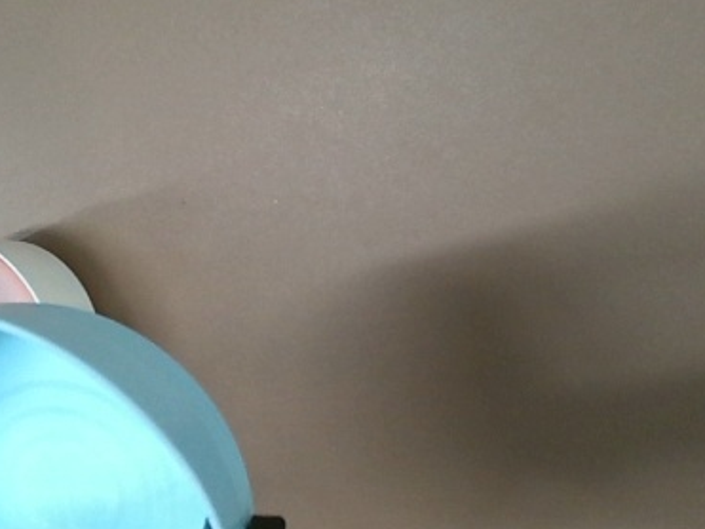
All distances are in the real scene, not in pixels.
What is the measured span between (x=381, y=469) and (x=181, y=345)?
0.111 meters

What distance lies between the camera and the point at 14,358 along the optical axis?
168 mm

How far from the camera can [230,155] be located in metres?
0.323

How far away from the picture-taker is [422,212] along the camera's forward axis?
0.297 m

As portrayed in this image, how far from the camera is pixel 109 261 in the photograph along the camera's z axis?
1.166 feet

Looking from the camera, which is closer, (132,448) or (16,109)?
(132,448)

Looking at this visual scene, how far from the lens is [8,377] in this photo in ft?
0.554

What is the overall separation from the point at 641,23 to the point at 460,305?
0.390 feet

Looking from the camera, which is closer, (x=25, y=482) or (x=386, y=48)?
(x=25, y=482)

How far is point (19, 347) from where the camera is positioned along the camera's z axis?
0.548 ft

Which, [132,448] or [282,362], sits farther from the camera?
[282,362]

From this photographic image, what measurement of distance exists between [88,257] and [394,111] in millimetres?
171

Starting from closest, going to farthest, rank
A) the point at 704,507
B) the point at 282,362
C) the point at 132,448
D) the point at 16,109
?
the point at 132,448 → the point at 704,507 → the point at 282,362 → the point at 16,109

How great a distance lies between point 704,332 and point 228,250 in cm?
19.3

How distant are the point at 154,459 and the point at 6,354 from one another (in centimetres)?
4.3

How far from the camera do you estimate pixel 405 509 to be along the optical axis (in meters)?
0.322

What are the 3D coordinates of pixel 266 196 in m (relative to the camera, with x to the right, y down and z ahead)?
(-0.038, -0.029, 0.320)

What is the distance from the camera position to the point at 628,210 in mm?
271

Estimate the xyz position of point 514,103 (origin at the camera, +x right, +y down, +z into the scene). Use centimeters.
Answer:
(5.9, -5.9, 27.9)

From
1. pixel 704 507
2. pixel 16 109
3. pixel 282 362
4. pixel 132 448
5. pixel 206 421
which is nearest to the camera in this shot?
pixel 206 421

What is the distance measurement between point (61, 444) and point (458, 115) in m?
0.188

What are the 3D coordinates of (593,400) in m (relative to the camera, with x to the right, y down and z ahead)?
(0.092, 0.052, 0.286)

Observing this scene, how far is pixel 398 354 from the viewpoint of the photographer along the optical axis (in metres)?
0.311
